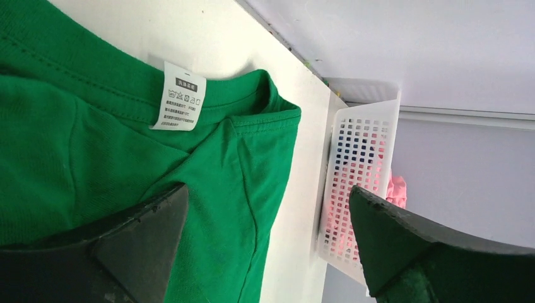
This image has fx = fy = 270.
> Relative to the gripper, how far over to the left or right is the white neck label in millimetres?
36 millimetres to the left
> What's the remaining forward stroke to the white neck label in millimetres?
About 17 millimetres
